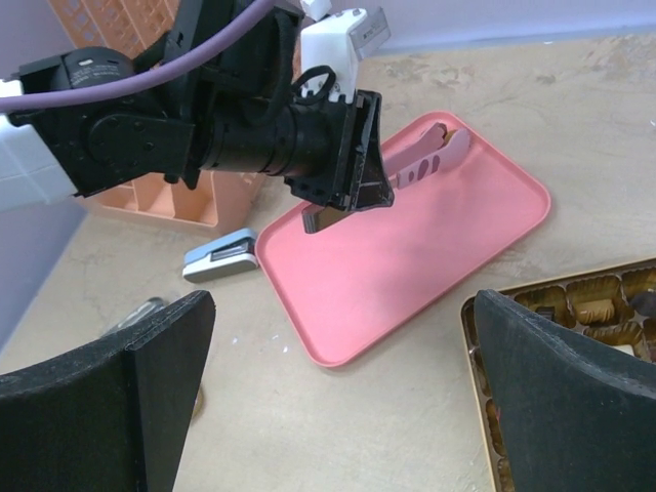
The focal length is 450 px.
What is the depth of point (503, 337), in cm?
12.2
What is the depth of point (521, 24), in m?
0.599
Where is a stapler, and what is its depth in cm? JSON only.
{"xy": [222, 258], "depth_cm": 56.5}
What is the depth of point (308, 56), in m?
0.347
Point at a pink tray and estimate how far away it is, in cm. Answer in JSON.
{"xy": [359, 276], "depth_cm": 50.9}
